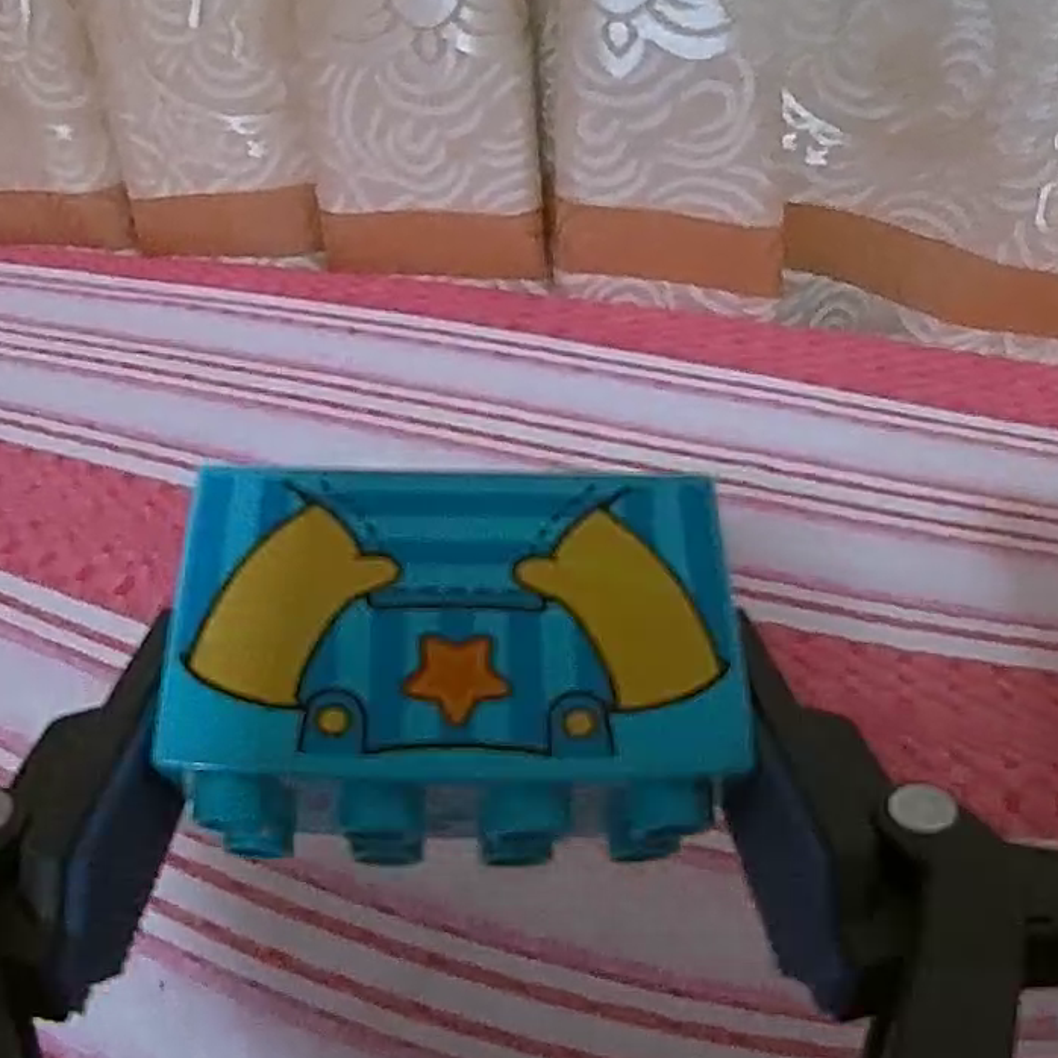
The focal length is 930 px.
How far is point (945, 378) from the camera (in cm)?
31.4
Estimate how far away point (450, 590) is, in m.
0.100
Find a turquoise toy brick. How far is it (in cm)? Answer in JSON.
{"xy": [396, 658], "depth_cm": 9.5}
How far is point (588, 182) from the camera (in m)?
0.338
